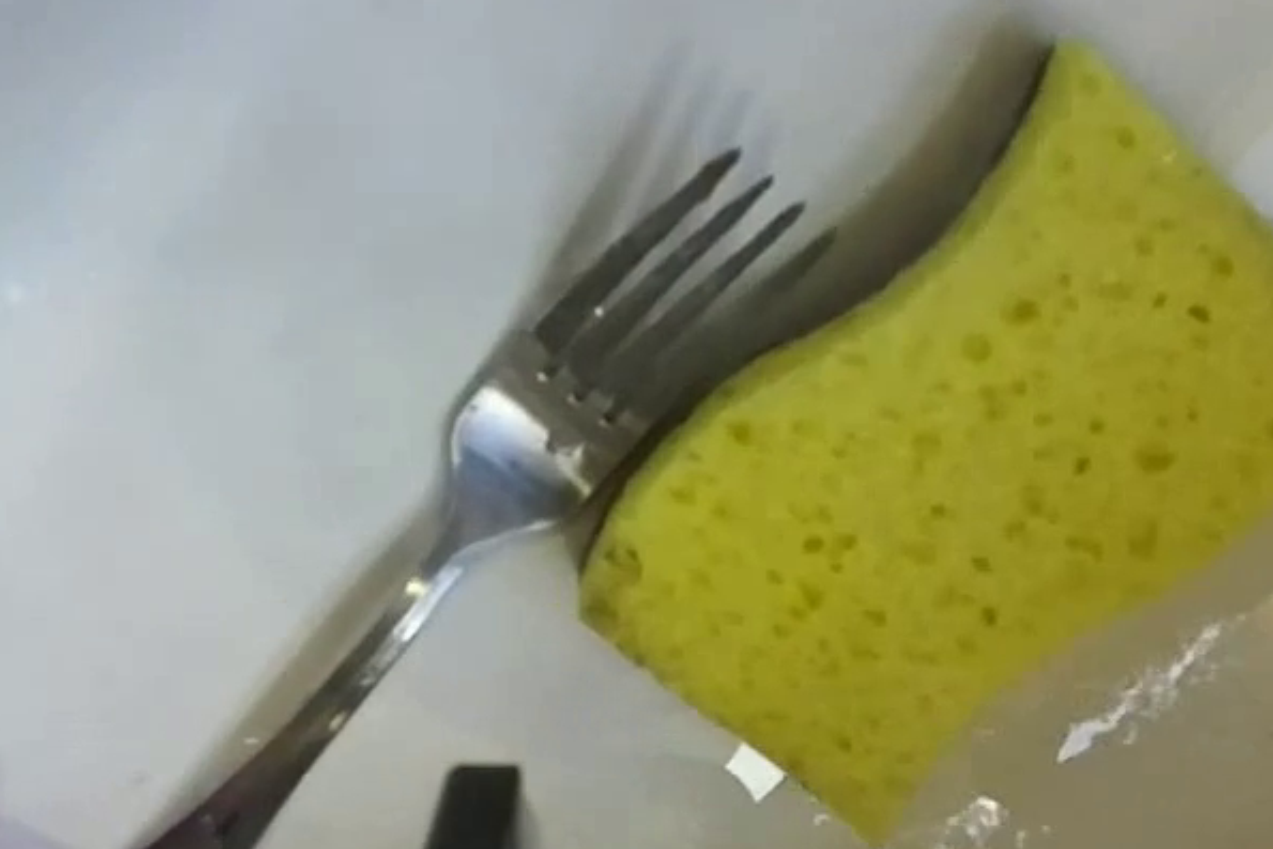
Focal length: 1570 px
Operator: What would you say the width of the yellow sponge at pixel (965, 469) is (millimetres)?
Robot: 68 mm.
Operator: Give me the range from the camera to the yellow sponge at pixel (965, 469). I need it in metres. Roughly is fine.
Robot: 0.25 m.
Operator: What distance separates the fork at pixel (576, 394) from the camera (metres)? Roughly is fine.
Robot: 0.25 m.
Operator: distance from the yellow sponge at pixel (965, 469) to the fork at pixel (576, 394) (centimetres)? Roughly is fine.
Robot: 6 cm.
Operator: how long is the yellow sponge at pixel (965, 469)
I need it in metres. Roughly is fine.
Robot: 0.11 m.
